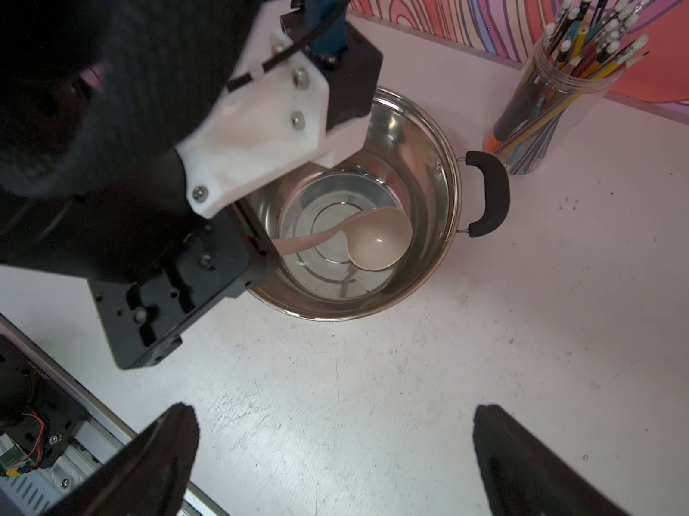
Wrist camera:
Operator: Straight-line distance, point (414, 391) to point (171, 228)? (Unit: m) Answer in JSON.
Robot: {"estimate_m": 0.332}
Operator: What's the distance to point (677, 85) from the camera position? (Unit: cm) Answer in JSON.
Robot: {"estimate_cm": 42.0}
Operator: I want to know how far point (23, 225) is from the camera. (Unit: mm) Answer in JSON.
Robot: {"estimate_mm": 78}
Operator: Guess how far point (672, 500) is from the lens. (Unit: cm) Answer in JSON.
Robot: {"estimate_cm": 30.7}
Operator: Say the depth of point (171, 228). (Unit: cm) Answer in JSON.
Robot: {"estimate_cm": 10.9}
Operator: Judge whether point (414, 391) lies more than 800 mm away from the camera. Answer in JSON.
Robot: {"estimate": false}
